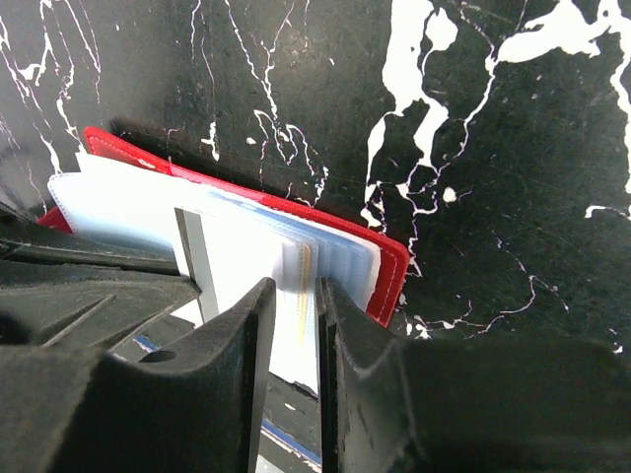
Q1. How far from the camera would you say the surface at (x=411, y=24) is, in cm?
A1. 9.5 cm

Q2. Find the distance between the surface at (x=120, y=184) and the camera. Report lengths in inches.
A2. 6.6 in

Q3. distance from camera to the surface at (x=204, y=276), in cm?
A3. 17.8 cm

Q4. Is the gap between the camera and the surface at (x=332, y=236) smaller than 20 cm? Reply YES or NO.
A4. YES

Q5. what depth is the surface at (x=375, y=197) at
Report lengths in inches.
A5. 5.0 in

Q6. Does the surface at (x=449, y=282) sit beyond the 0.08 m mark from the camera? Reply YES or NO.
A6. YES

